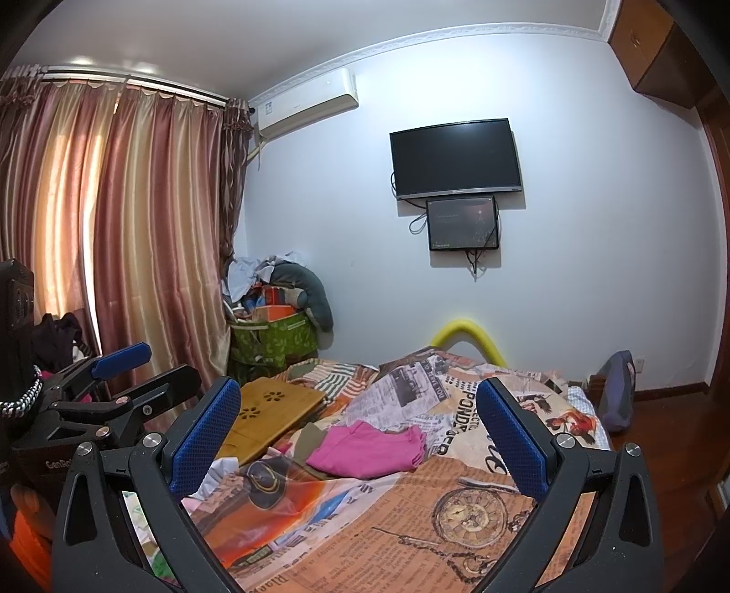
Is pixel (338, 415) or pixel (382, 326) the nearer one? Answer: Pixel (338, 415).
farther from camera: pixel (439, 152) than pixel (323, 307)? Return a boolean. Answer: False
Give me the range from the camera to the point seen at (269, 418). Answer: Around 0.81 metres.
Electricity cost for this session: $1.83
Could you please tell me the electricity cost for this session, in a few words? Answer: $1.83
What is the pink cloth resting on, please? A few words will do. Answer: A bed with a patterned cover
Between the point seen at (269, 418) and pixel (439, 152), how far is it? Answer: Around 1.52 metres.
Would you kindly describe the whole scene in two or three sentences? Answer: This is a bedroom with a patterned bedspread, on which a folded pink cloth and a mustard-coloured item with dark paw-like marks are lying. Two dark screens and an air conditioner are mounted on the pale wall, and striped curtains hang on the left beside a heaped green container. Two gripper fingers with blue pads reach in from the bottom of the view.
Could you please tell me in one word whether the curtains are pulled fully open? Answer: No
